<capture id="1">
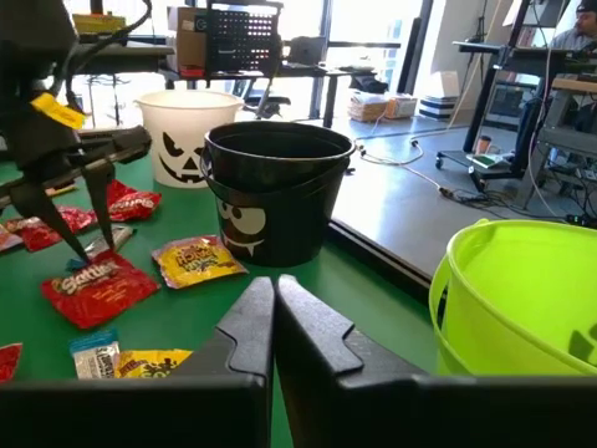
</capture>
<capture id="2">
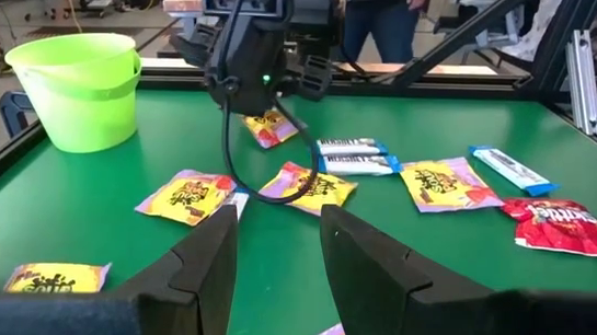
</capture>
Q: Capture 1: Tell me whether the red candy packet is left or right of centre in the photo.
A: Left.
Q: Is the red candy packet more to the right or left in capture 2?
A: Right.
